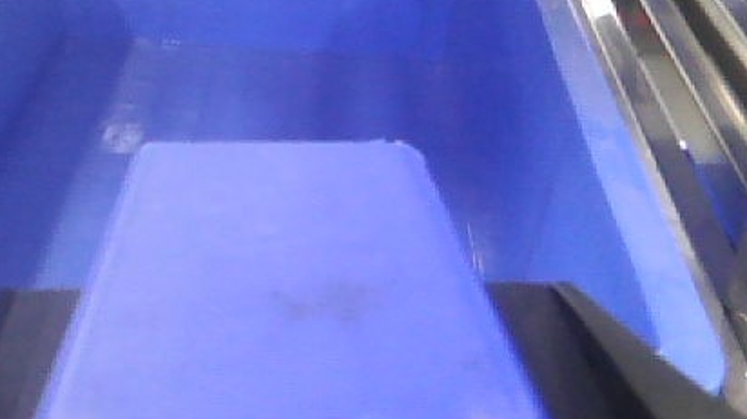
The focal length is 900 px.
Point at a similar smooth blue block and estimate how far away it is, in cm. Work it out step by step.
Pixel: (289, 385)
Endpoints: (60, 355), (514, 355)
Apparent span = 514 - 60 = 454 px
True span ≈ 3.6 cm
Distance from the camera = focal length × true span / apparent span = 900 × 3.6 / 454 = 7.1 cm
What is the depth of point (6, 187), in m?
0.569
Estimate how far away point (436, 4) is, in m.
0.690
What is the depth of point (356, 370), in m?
0.071
